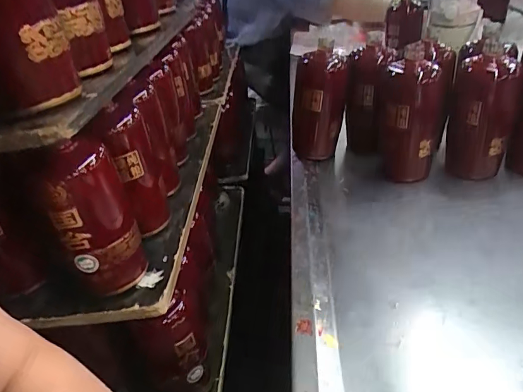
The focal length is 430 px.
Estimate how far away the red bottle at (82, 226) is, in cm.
45.0
